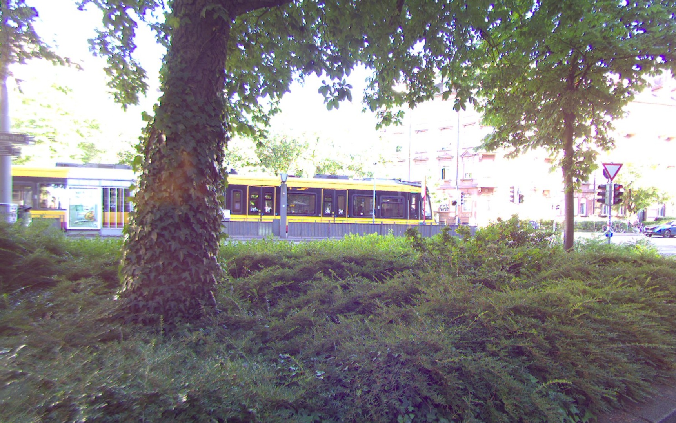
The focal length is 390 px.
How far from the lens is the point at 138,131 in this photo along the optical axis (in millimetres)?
3583

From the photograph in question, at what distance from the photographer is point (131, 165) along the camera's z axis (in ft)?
11.4

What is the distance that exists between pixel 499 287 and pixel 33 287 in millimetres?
5581

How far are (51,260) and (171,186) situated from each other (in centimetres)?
303

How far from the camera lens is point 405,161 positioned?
51108 millimetres

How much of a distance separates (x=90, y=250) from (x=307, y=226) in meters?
14.4

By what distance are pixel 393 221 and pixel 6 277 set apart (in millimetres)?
17538

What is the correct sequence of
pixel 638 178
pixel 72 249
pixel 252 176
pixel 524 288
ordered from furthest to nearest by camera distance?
pixel 638 178
pixel 252 176
pixel 72 249
pixel 524 288

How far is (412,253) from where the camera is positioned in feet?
20.3

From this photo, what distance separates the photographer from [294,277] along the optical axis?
489cm

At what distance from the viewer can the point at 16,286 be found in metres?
4.59

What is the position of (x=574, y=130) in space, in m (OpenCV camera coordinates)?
(5.94, -1.94, 9.59)

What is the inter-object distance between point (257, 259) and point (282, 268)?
1.05 meters

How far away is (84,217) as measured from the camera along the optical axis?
58.5ft

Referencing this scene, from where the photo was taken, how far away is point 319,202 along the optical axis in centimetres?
2204

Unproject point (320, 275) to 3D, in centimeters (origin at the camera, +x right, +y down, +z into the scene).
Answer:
(-22, 75, 468)

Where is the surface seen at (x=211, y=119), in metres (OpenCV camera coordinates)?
(-1.18, -0.83, 3.67)

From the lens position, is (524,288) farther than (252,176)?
No

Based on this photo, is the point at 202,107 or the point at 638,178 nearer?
the point at 202,107

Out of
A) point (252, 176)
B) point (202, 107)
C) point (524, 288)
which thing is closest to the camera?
point (202, 107)

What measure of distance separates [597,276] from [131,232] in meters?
5.69

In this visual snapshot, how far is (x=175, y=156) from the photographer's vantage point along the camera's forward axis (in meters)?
3.30
